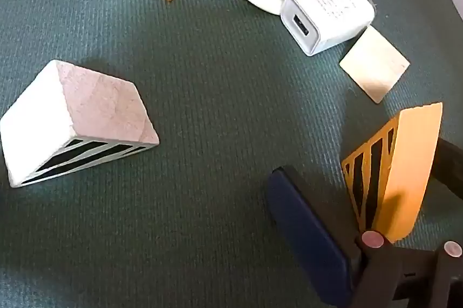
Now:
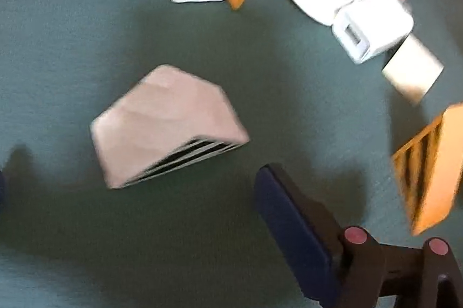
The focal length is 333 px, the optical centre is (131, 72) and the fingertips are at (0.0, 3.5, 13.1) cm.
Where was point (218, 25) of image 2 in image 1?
[149, 17]
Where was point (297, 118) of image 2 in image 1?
[229, 117]
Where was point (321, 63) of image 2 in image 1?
[264, 57]
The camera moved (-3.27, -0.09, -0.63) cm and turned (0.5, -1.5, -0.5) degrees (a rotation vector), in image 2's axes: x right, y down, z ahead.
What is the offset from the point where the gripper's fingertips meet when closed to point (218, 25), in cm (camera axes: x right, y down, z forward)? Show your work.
Match in image 1: (149, 17)
Lens distortion: small
Corrected for the turn = (149, 17) rotated by (-0.5, 1.5, 0.5) degrees = (158, 20)
Disparity in x = 158 - 218 = -60 px
Pixels from centre = 158 - 131 = 27 px
Depth = (focal length * move right - pixels from centre * move ahead) / disparity = (333 * (-3.27) - 27 * (-0.63)) / (-60) = (-1088.91 - (-17.01)) / (-60) = -1071.9 / (-60) = 17.9 cm
Right of the camera: about 4.8 cm
Down from the camera: about -2.6 cm
Offset = (right, down, depth) - fingertips = (4.8, -2.6, 17.9) - (0.0, 3.5, 13.1) = (4.8, -6.1, 4.8) cm
Would the fingertips close on that exact spot? no
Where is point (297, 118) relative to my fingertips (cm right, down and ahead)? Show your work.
Match in image 1: (229, 117)
Lens distortion: too large to triangulate
Depth: about 13.6 cm
Right of the camera: about 7.5 cm
Down from the camera: about 2.1 cm
Offset = (right, down, depth) - fingertips = (7.5, 2.1, 13.6) - (0.0, 3.5, 13.1) = (7.5, -1.4, 0.5) cm
Would the fingertips close on that exact spot? no
